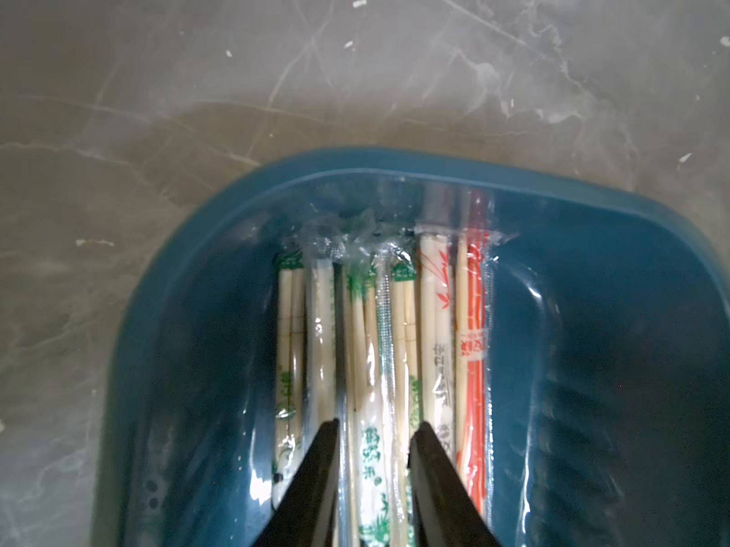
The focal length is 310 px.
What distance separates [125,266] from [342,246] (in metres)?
0.080

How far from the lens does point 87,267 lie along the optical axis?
11.1 cm

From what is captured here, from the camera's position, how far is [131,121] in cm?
11.1

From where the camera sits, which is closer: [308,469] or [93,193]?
[308,469]

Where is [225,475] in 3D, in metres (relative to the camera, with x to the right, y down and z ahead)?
(-0.051, 0.070, 0.115)

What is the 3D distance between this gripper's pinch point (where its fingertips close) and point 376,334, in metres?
0.033

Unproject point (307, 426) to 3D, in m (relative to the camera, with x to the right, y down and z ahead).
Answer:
(-0.021, 0.053, 0.114)

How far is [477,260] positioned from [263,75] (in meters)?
0.108

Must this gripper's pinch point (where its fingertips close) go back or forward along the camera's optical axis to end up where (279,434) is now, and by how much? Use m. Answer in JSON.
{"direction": "forward", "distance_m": 0.017}

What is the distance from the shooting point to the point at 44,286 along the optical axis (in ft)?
0.357

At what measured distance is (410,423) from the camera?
119mm

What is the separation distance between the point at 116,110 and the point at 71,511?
5.38 inches

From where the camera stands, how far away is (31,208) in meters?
0.107

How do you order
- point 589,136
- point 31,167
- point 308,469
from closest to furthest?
point 308,469
point 31,167
point 589,136

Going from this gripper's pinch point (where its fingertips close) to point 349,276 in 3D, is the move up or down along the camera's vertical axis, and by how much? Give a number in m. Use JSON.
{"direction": "up", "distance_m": 0.047}

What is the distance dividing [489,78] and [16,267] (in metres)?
0.196

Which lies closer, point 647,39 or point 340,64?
point 340,64

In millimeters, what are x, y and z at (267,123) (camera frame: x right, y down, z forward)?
(-38, -55, 119)

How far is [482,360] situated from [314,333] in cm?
6.9

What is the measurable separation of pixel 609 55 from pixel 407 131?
0.370 ft

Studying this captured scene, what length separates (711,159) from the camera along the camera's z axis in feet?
0.531

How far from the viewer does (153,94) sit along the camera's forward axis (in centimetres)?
11.2

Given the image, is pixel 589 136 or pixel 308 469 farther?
pixel 589 136

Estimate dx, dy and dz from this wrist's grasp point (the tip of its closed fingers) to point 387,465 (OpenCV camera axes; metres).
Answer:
(0.007, 0.021, 0.022)

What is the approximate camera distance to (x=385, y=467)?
119 mm

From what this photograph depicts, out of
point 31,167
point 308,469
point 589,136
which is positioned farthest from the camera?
point 589,136

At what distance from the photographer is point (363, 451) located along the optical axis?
0.384 ft
